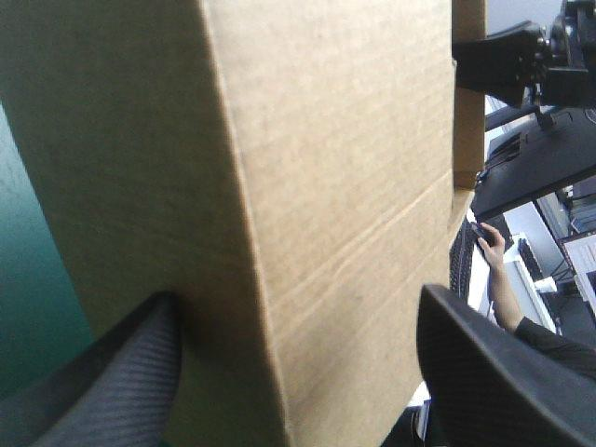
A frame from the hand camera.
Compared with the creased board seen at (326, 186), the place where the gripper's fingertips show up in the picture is lower.
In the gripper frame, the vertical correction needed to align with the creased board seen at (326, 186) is 3cm up.
